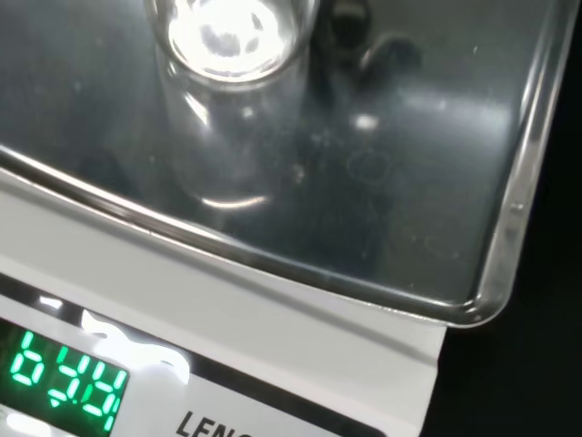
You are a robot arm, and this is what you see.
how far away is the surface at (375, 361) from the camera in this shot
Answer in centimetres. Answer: 16.0 cm
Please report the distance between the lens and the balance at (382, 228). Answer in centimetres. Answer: 15.6 cm
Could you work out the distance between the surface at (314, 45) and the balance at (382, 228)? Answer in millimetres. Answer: 63 mm
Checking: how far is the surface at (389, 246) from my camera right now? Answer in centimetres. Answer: 15.4 cm
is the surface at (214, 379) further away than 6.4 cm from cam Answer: yes
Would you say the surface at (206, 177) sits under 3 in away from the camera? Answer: no
